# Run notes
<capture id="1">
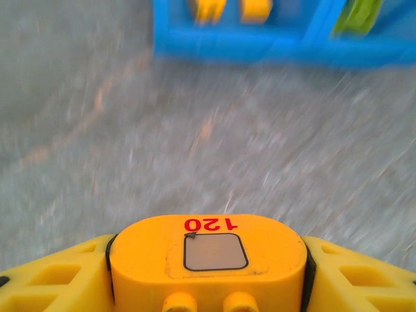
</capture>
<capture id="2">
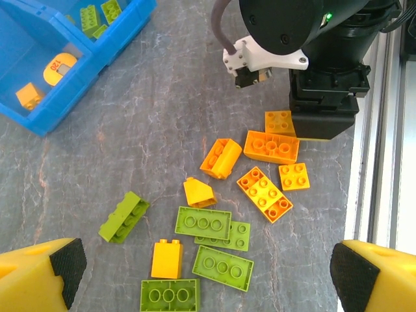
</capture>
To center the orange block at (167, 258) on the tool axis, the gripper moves 4.7 centimetres left and 16.4 centimetres down.
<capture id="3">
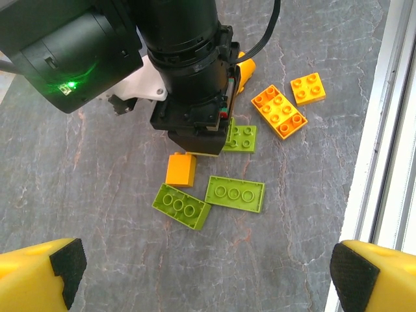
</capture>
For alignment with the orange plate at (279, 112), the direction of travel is right.
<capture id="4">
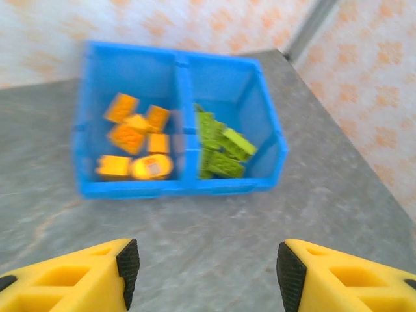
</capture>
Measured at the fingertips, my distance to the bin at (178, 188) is 29.2 centimetres.
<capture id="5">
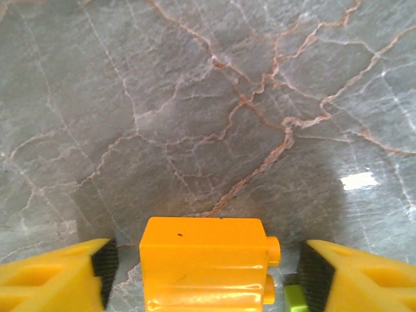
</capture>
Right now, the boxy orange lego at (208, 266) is 1.9 centimetres from the gripper tips.
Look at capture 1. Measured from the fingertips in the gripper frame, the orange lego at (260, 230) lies 1.7 centimetres right, 1.5 centimetres up and 0.5 centimetres back.
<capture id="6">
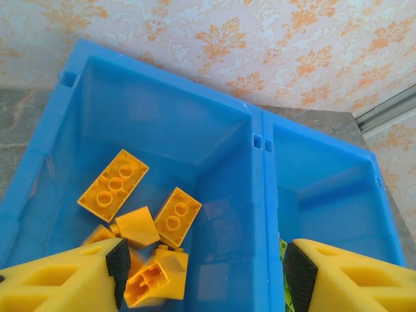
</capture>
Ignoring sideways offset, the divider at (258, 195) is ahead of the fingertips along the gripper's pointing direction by 8.6 centimetres.
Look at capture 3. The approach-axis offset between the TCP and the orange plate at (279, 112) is 21.0 centimetres.
